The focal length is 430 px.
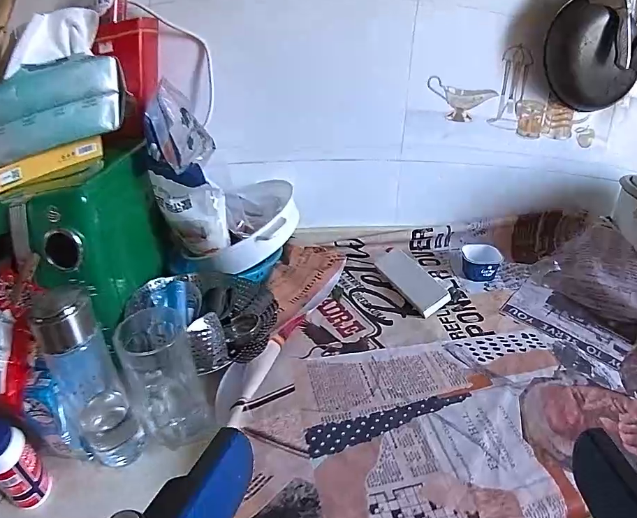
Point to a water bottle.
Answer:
(86, 383)

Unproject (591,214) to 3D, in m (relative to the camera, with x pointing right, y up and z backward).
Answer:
(0.576, 0.114, -0.785)

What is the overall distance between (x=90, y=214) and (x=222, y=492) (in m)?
0.400

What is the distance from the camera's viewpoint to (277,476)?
1.239ft

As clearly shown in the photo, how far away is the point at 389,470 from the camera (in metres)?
0.378

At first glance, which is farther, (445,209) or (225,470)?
(445,209)

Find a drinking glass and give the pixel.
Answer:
[160, 379]

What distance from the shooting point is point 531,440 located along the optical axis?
1.283 feet

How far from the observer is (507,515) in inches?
12.45

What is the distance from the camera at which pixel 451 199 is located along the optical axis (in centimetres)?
76.3

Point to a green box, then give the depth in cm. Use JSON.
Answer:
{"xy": [90, 236], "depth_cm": 41.1}

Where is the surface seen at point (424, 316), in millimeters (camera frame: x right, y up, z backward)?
(151, -81, -598)

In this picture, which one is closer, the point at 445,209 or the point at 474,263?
the point at 474,263

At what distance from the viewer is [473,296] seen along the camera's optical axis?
0.643 metres

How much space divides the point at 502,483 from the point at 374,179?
53.3 cm

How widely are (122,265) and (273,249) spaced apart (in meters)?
0.214

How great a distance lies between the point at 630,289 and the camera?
561 mm

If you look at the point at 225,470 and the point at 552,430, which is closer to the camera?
the point at 225,470

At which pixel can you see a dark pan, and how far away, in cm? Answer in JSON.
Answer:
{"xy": [586, 51], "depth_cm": 55.9}

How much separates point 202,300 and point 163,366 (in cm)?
14.9

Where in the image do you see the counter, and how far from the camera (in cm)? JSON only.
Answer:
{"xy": [83, 505], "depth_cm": 33.6}

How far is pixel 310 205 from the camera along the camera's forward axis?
2.463 feet
